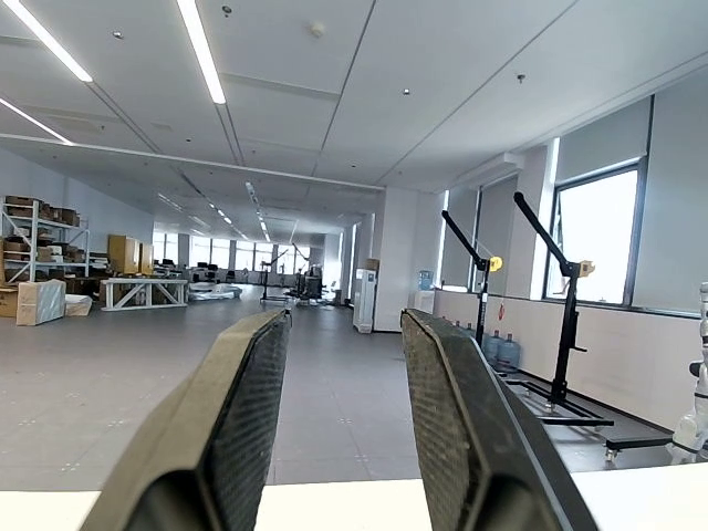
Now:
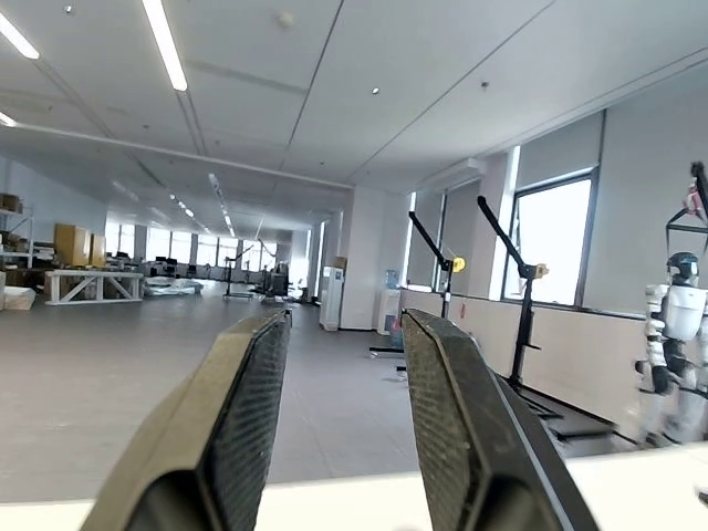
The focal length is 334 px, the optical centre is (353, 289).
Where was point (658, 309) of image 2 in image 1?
out of view
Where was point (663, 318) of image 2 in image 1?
out of view
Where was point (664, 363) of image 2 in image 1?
out of view
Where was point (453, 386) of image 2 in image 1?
on the gripper
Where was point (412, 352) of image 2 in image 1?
on the gripper
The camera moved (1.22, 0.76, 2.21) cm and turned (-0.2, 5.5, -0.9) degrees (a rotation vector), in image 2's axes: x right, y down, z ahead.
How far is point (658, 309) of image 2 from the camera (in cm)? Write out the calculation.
Match in image 1: out of view, so can't triangulate
Estimated depth ≈ 168.0 cm
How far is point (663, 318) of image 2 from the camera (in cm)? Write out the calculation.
Match in image 1: out of view, so can't triangulate
Estimated depth ≈ 166.9 cm
